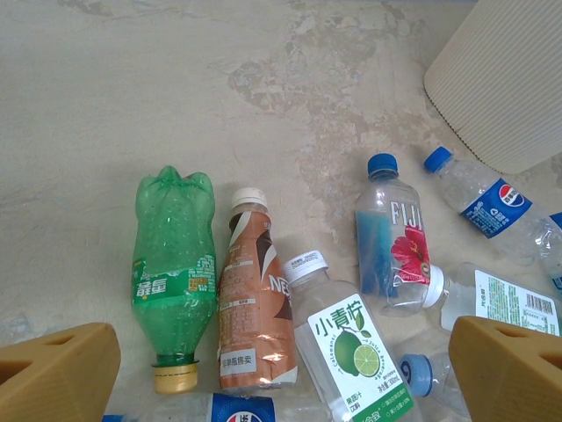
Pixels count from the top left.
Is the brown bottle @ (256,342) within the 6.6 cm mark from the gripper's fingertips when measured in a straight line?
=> No.
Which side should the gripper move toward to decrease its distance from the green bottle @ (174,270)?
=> left
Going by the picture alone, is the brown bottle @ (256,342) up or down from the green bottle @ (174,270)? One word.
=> down
